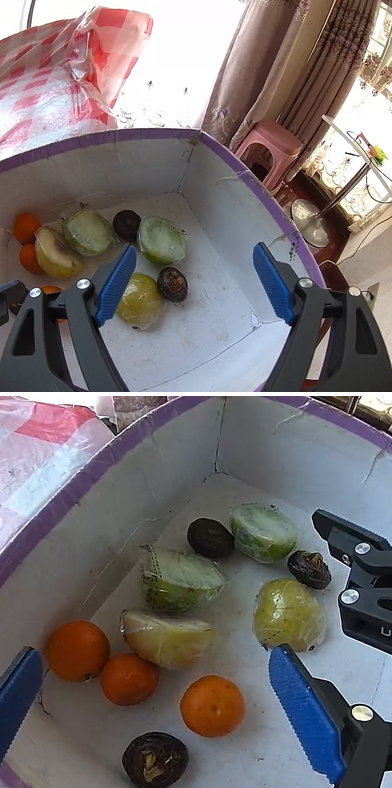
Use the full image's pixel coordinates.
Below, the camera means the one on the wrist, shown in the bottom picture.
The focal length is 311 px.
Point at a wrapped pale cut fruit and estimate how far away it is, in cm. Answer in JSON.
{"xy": [167, 637], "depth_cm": 18.3}
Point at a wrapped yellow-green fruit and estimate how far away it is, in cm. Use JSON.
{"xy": [289, 614], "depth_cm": 21.0}
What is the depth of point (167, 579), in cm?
20.3
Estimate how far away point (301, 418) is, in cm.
23.0
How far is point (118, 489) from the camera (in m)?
0.200
